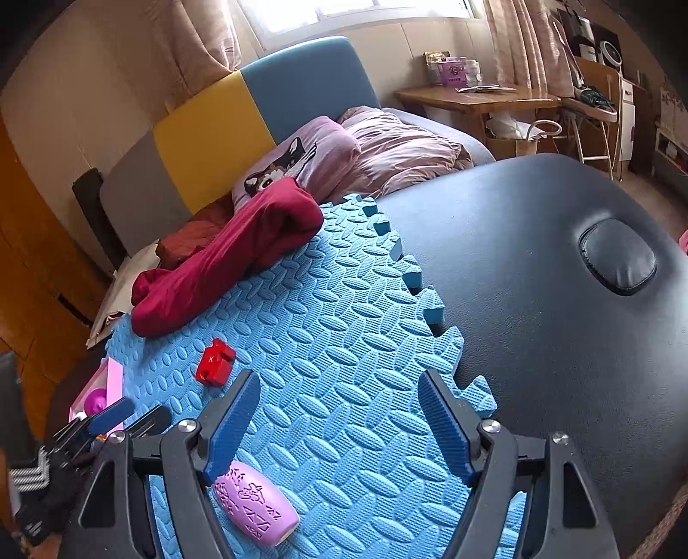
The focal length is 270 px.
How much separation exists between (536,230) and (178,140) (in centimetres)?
99.0

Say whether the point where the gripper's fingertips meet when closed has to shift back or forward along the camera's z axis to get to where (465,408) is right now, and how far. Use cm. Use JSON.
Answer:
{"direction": "back", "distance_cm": 4.7}

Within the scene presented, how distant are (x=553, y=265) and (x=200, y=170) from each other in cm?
95.1

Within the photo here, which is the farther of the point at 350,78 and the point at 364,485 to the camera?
the point at 350,78

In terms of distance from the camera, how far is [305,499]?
143mm

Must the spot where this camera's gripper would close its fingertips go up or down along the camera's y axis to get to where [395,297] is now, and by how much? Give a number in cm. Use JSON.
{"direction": "up", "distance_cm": 3.9}

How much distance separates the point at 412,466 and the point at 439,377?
80 millimetres

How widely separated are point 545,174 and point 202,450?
1.664ft

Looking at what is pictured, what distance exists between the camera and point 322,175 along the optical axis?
469 mm

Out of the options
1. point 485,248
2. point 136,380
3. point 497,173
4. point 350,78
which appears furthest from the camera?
point 350,78

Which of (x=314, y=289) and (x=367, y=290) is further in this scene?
(x=314, y=289)

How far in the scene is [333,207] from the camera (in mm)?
361

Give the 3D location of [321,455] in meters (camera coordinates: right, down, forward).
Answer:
(-0.011, 0.108, 0.161)

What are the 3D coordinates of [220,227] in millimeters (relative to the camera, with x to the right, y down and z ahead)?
(-329, -204, 668)

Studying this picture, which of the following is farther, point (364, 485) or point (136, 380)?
point (136, 380)

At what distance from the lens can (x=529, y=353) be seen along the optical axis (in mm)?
158

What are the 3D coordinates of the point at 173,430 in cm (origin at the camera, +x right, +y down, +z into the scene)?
(-5.4, 4.3, 6.7)

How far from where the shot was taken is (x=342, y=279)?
26.3 cm

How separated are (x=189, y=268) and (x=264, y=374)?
0.760 ft

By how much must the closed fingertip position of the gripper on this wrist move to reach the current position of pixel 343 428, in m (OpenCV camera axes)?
(0.003, 0.054, 0.042)

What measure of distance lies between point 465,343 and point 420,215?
18.8 centimetres

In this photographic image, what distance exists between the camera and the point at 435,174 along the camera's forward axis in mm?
393

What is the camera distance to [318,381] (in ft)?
0.660

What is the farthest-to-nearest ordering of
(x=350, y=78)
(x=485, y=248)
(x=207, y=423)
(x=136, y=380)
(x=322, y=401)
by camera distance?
(x=350, y=78) > (x=136, y=380) > (x=485, y=248) > (x=322, y=401) > (x=207, y=423)

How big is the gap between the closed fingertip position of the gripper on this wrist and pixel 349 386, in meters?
0.067

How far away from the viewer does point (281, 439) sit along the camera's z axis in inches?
7.01

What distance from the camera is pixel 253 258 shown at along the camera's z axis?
0.949ft
